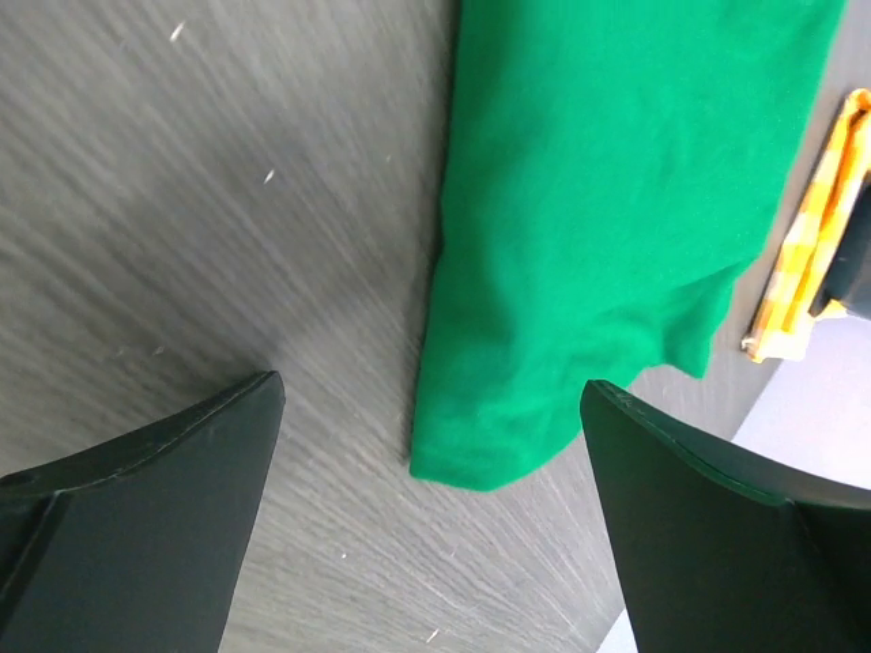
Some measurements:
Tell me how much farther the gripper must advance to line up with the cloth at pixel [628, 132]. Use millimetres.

69

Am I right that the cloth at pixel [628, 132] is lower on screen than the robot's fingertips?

no

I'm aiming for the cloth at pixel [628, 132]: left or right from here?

right

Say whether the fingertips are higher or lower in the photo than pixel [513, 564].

higher

